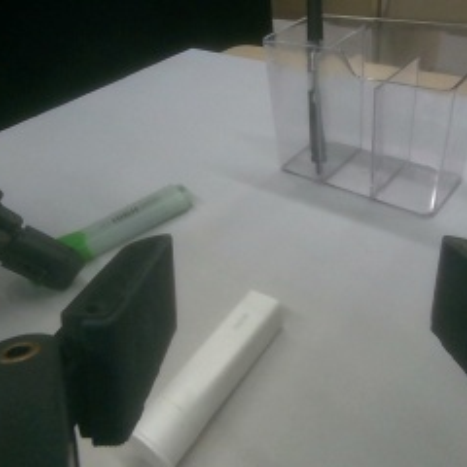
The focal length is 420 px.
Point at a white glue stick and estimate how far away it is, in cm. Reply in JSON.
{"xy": [176, 417], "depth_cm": 16.6}
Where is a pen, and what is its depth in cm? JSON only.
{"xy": [314, 72], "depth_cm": 26.3}
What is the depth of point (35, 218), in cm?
32.6
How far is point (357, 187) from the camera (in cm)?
29.8
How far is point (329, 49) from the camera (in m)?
0.247
